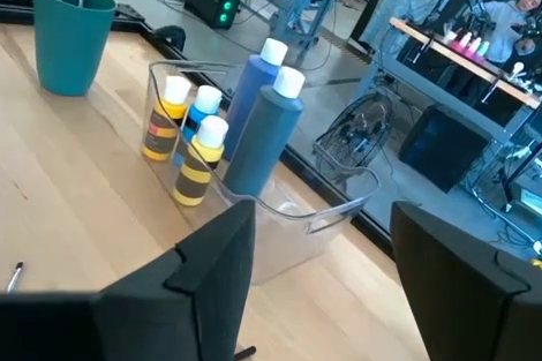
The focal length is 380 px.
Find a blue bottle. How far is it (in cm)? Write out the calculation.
Pixel: (277, 110)
Edge pixels: (247, 123), (287, 140)
Size in the image = sqrt((287 - 247)^2 + (140 - 123)^2) = 43 px
True size: about 4.7 cm
Distance = focal length * true size / size in the image = 380 * 4.7 / 43 = 41.5 cm
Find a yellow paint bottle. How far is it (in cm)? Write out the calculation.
Pixel: (164, 125)
Edge pixels: (151, 160), (181, 76)
Size in the image = sqrt((181 - 151)^2 + (160 - 76)^2) = 89 px
True size: about 10.5 cm
Distance = focal length * true size / size in the image = 380 * 10.5 / 89 = 44.8 cm
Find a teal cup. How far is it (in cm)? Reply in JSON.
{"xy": [72, 27], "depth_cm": 41.8}
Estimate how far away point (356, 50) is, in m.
4.67
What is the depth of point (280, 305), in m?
0.35
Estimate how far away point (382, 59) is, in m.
3.15
